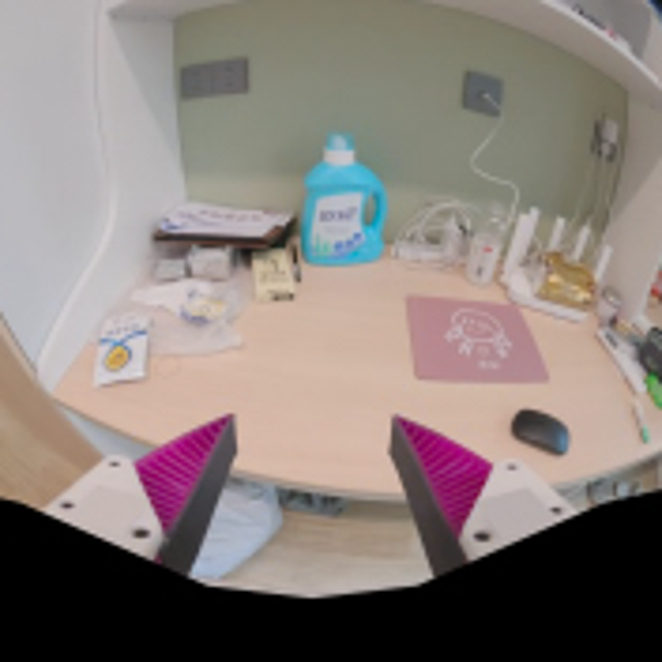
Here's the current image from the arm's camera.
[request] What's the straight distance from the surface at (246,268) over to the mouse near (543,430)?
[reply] about 63.2 centimeters
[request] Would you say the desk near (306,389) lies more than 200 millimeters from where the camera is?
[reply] yes
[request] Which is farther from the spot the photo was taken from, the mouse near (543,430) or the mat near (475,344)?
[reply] the mat
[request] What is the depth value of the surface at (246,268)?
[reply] about 67.3 centimeters
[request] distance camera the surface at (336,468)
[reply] about 38.2 centimeters
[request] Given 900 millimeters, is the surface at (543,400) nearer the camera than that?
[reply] yes
